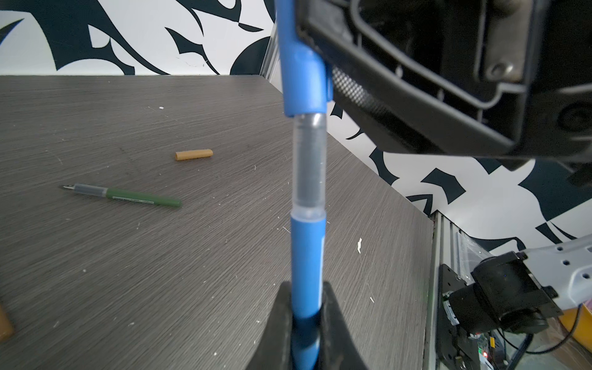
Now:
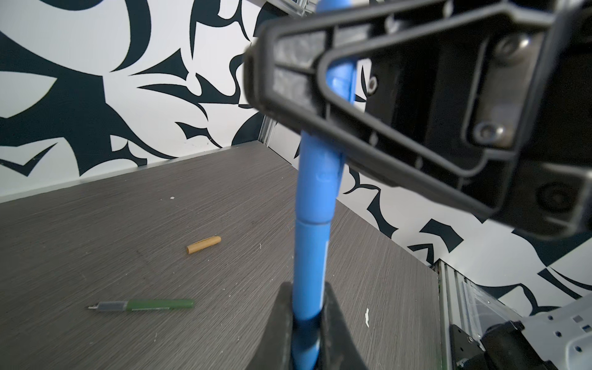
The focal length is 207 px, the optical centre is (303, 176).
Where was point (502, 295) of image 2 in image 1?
[494, 248]
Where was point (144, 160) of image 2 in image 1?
[132, 68]
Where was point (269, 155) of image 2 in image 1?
[271, 90]
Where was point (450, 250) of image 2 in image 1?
[449, 201]
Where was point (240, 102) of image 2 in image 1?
[241, 20]
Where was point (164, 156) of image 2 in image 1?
[154, 69]
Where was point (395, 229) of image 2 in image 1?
[396, 178]
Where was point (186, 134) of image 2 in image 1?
[179, 47]
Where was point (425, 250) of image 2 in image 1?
[424, 201]
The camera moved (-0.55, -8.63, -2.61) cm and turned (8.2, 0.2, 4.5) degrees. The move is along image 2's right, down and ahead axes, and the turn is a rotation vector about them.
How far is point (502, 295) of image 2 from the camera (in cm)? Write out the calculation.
In image 1: (494, 248)
Lens distortion: small, but non-square pixels can throw off triangulation
Depth by eye ≈ 58.7 cm
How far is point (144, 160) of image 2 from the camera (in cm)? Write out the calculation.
In image 1: (132, 68)
Lens distortion: small, but non-square pixels can throw off triangulation
Depth by eye ≈ 50.1 cm
